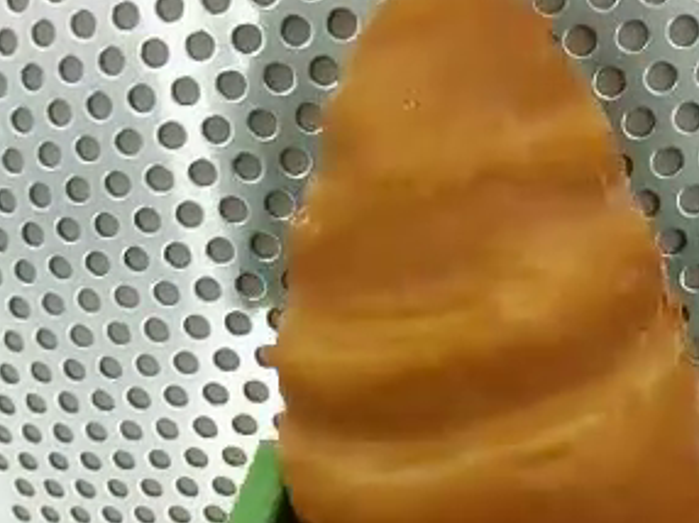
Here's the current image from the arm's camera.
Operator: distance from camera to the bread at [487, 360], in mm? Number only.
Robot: 108
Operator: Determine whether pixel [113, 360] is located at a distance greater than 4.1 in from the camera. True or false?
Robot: true
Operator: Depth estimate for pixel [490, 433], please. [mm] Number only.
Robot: 110
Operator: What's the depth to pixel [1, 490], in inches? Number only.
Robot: 7.3
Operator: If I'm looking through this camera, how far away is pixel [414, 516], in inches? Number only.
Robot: 4.5
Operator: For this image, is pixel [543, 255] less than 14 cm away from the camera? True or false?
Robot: true
